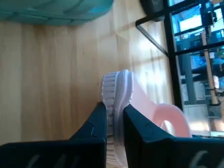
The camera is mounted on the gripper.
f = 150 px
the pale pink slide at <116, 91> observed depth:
10.4 cm
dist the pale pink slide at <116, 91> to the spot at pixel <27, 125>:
6.7 cm
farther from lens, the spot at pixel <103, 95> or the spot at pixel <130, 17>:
the spot at pixel <130, 17>
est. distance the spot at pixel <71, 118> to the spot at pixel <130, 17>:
21.5 cm
